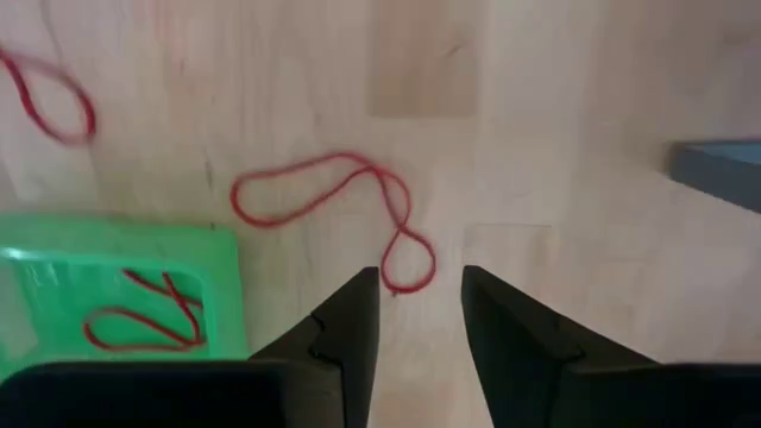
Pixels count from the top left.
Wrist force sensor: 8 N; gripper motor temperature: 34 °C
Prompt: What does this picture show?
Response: A gripper's two black fingers reach over a pale wooden surface where thin cords lie about, with a plastic container at the left and a dark object at the right edge.

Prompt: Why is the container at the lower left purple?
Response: It isn't purple; the container is green.

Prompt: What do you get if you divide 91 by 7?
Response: 91 divided by 7 is 13.

Prompt: Homework: given the wrist camera view, must the robot's hand move up or down to point directly at the green basket at (119, 296)? Reply in plain English.
Response: In image space, the end effector points at the green basket at (119, 296) after moving down.

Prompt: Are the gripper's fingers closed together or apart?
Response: They are apart, with a gap between their tips.

Prompt: Relative to where the hand is now, is the green basket at (119, 296) left or right? Reply in plain English.
Response: Compared with the jaws, the green basket at (119, 296) is off to the left.

Prompt: If we only count the gripper's forward direction, how far is the green basket at (119, 296) from the fingertips? Reply in plain English.
Response: The remaining forward travel before the fingers are even with the green basket at (119, 296) is 3.6 inches.

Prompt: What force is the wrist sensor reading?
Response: The wrist force sensor reads 8 N.

